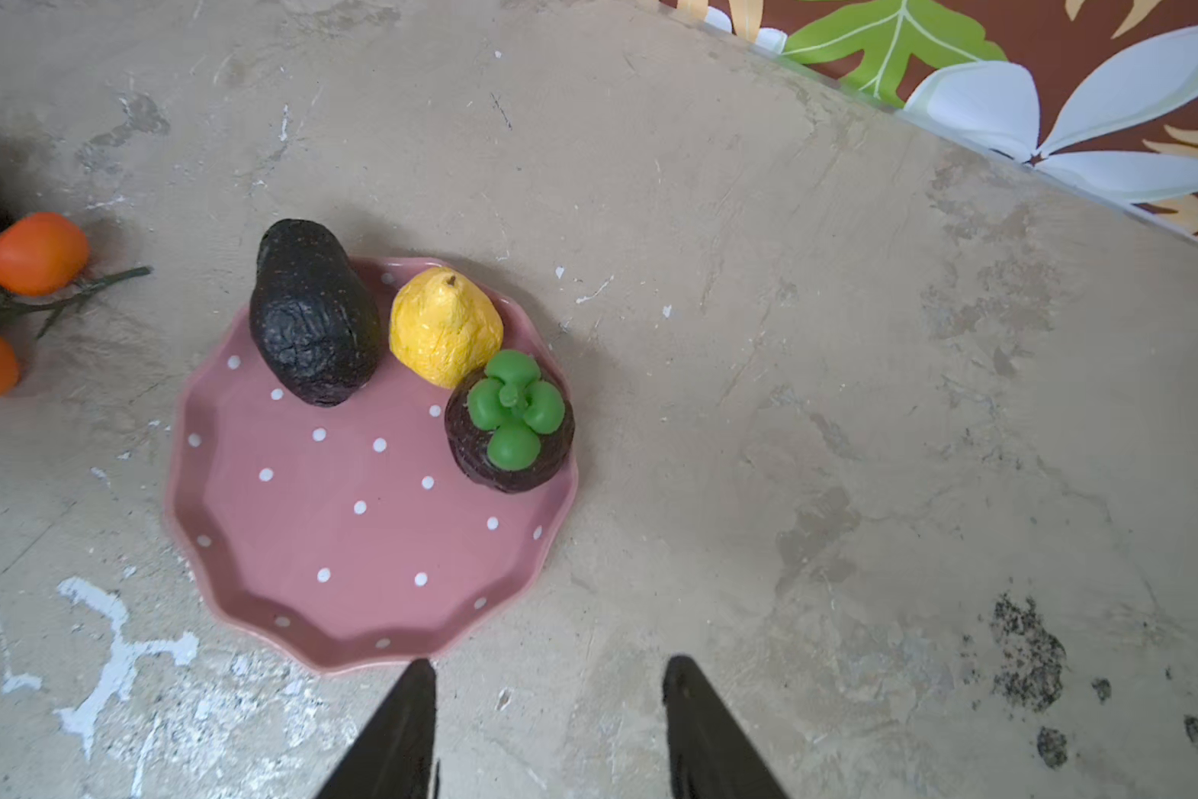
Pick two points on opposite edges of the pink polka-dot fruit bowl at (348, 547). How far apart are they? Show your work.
Real size: about 18.2 cm
Edge pixels: (175, 417), (514, 597)
Apparent size = sqrt((514 - 175)^2 + (597 - 417)^2) = 384 px
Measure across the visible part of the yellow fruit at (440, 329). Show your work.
Real size: about 5.0 cm
Edge pixels: (406, 365), (479, 288)
Apparent size = sqrt((479 - 406)^2 + (365 - 288)^2) = 106 px
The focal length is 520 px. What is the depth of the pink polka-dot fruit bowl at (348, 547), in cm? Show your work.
Depth = focal length * real size / apparent size = 520 * 18.2 / 384 = 24.6 cm
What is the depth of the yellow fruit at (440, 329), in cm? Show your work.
Depth = focal length * real size / apparent size = 520 * 5.0 / 106 = 24.5 cm
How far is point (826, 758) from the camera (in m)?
0.264
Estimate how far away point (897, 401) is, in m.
0.327
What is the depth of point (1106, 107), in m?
0.375
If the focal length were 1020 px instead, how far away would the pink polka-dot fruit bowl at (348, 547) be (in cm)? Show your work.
Depth = focal length * real size / apparent size = 1020 * 18.2 / 384 = 48.3 cm
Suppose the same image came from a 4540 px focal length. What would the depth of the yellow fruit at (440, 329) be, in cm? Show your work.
Depth = focal length * real size / apparent size = 4540 * 5.0 / 106 = 214.2 cm
